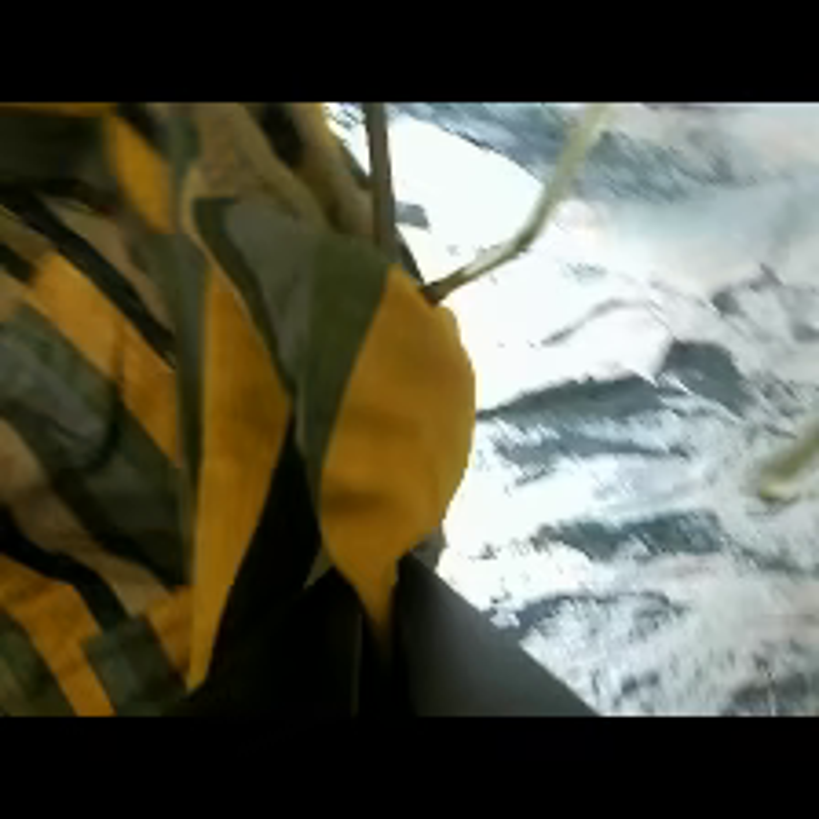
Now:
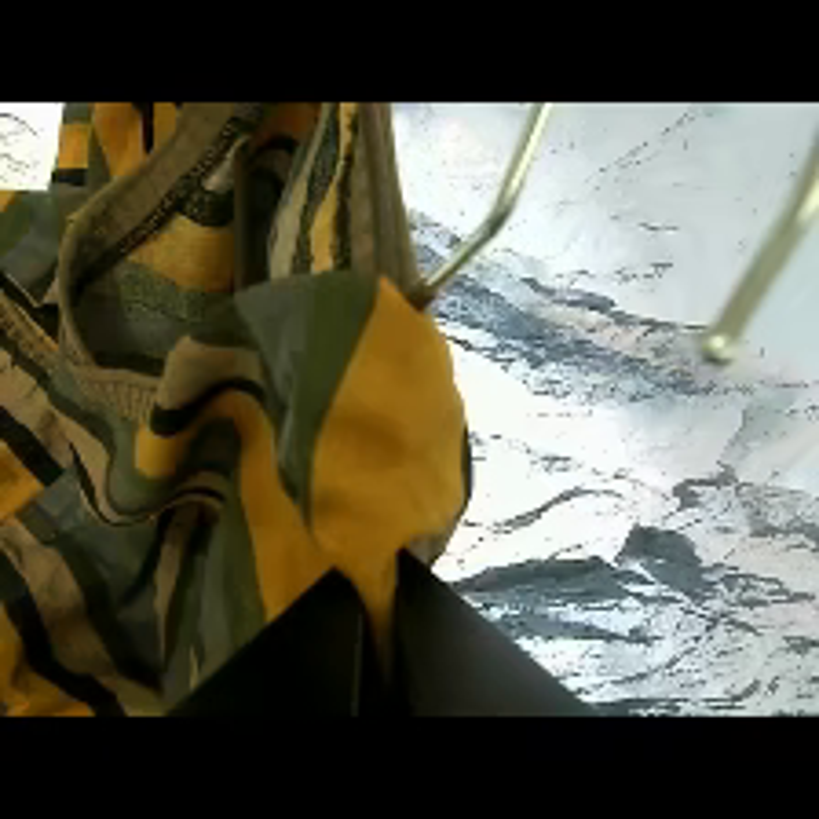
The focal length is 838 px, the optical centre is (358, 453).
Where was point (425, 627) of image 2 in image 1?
on the gripper
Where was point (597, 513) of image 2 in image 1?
[629, 340]
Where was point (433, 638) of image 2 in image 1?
on the gripper
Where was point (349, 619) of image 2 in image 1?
on the gripper
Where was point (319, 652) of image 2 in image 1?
on the gripper
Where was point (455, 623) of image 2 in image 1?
on the gripper
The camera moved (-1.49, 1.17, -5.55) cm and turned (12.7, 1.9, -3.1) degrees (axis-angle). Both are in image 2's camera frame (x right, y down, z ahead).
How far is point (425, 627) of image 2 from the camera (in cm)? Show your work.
Same point in image 1: it moves with the camera, so can't triangulate
Depth ≈ 12.7 cm
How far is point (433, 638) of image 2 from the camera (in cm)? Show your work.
Same point in image 1: it moves with the camera, so can't triangulate
Depth ≈ 12.3 cm
